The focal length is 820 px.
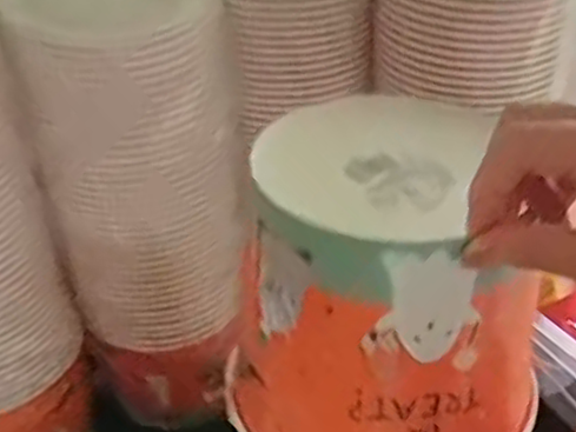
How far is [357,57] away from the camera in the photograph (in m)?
0.709

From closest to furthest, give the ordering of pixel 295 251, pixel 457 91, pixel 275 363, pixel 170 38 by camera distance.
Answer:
pixel 295 251, pixel 275 363, pixel 170 38, pixel 457 91

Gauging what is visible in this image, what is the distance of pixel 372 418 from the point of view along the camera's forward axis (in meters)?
0.350

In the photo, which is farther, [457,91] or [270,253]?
[457,91]

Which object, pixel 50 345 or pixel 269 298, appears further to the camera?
pixel 50 345

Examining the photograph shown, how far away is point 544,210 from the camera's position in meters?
0.320

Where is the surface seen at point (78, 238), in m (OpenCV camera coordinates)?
(-0.166, 0.019, 0.689)

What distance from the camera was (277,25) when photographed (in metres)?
0.687

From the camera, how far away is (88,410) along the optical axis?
823mm

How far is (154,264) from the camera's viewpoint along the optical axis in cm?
69.4

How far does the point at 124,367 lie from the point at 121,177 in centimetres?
22.8

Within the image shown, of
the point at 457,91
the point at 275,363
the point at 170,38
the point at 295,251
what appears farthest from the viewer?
the point at 457,91

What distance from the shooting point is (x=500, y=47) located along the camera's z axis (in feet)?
2.155

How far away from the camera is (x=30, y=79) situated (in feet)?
2.047

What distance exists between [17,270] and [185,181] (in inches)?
6.05

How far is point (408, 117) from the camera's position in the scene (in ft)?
1.342

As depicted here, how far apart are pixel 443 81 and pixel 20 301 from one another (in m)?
0.394

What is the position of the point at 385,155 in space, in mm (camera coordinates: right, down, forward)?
(46, -28, 384)

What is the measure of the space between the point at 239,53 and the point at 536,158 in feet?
1.416

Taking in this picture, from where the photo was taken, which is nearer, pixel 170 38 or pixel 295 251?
pixel 295 251

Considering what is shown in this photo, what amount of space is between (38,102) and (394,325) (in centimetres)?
39.6

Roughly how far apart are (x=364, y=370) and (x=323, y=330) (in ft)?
0.080

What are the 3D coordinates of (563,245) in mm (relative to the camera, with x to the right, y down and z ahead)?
(100, 10, 291)
